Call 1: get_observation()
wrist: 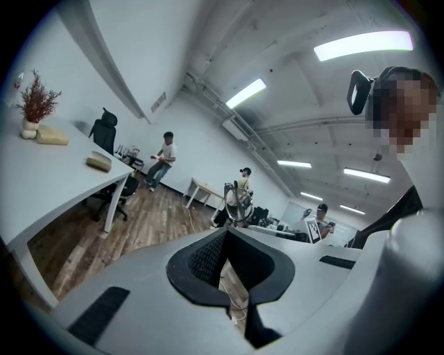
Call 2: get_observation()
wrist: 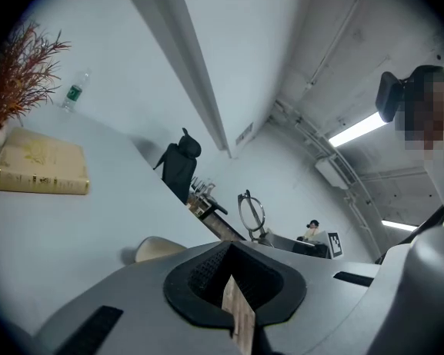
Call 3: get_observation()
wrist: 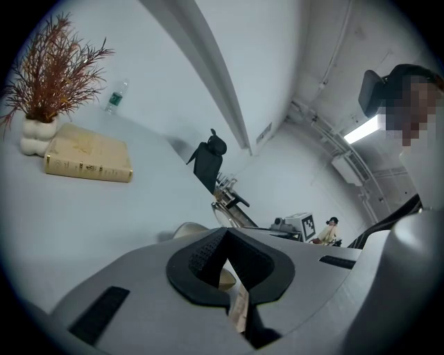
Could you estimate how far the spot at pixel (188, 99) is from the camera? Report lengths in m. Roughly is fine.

0.7 m.

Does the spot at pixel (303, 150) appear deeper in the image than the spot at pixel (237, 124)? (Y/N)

Y.

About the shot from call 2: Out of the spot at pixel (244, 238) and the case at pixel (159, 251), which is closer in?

The case at pixel (159, 251).

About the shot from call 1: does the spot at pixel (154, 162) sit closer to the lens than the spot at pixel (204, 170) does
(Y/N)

Y.

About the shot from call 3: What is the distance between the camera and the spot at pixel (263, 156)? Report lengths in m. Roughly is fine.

2.9 m.

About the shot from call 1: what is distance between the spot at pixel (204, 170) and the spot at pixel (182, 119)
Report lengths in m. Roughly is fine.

1.9 m.

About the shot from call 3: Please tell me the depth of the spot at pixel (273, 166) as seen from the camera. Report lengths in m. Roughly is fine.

2.8 m.

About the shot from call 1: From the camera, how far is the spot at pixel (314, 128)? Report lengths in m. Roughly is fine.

2.2 m.

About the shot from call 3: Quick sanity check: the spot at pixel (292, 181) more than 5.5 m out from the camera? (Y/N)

N.

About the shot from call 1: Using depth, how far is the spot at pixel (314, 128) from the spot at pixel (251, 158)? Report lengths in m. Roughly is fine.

2.7 m.

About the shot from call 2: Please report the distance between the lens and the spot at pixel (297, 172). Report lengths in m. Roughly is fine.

2.8 m.

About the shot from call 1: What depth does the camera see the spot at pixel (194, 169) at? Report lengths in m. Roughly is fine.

3.5 m.

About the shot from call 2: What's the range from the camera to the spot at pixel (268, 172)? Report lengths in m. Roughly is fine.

2.9 m.

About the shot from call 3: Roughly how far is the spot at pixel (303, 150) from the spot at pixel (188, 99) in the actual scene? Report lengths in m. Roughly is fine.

3.1 m.

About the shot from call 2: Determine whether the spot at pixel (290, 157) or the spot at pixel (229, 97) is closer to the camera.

The spot at pixel (229, 97).

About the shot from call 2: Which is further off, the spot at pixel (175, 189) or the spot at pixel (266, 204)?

The spot at pixel (266, 204).

